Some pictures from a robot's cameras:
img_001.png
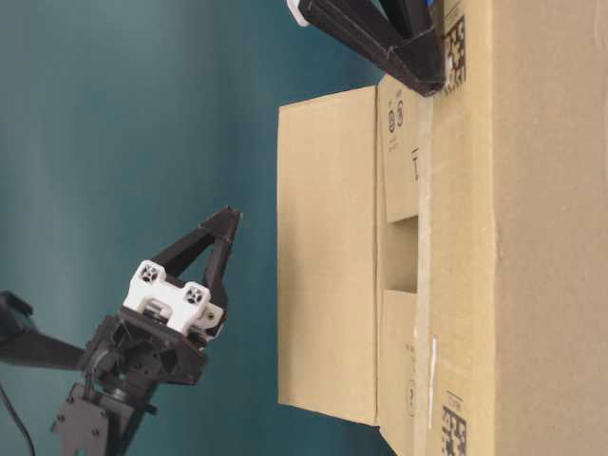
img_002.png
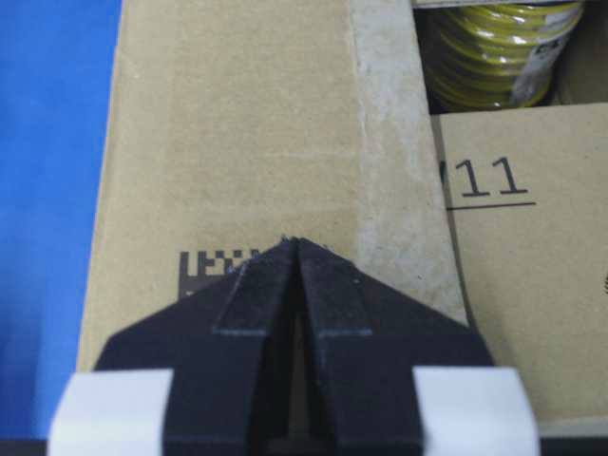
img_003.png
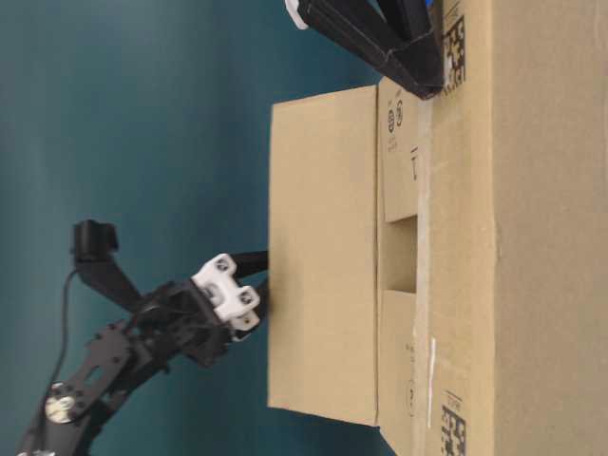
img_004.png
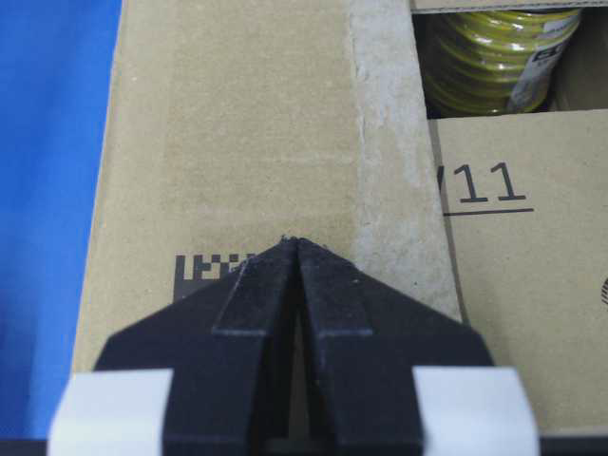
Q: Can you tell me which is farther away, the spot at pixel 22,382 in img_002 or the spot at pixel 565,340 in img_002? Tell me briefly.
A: The spot at pixel 22,382 in img_002, by depth.
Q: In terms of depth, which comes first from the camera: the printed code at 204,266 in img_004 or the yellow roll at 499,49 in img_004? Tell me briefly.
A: That's the printed code.
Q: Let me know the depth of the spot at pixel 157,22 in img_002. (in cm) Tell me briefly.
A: The depth is 20.1 cm.
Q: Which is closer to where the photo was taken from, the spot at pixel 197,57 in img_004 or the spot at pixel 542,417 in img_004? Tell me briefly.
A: Closer: the spot at pixel 542,417 in img_004
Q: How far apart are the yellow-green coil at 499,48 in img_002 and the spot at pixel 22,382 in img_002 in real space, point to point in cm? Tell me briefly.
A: About 28.6 cm, straight-line.
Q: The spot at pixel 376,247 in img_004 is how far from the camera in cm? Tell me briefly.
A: 16.2 cm or so.
